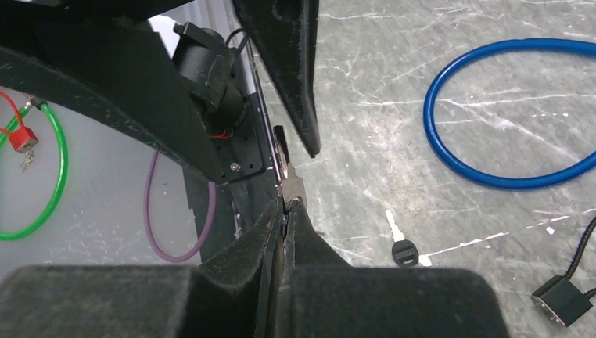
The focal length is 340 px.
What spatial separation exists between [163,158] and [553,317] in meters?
0.487

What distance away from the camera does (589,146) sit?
34.8 centimetres

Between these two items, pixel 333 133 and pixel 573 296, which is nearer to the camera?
pixel 573 296

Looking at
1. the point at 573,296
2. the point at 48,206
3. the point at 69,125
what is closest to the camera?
the point at 573,296

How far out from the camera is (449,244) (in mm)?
359

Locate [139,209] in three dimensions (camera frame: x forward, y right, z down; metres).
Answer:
(0.473, -0.221, 0.056)

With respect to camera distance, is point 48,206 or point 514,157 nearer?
point 514,157

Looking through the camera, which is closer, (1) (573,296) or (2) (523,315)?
(1) (573,296)

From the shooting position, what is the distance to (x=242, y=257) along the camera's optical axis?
0.273ft

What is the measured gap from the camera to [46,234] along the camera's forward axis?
1.665 ft

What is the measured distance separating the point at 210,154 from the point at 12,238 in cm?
54.6

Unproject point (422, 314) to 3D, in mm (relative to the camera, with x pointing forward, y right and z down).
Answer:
(31, 11, 13)

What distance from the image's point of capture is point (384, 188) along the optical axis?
394mm

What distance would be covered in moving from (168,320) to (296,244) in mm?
63

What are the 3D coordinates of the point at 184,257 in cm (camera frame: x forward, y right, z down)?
(43.1, -14.4, 11.1)

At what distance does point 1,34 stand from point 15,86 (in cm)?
2.1

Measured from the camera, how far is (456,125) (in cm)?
39.0

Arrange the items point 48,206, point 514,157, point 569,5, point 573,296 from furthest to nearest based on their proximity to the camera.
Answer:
point 48,206
point 569,5
point 514,157
point 573,296

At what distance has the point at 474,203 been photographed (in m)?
0.363

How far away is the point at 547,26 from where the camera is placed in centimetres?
39.2

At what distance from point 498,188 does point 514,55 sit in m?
0.164

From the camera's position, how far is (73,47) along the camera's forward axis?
96 millimetres

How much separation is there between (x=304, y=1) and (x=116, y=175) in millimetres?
493
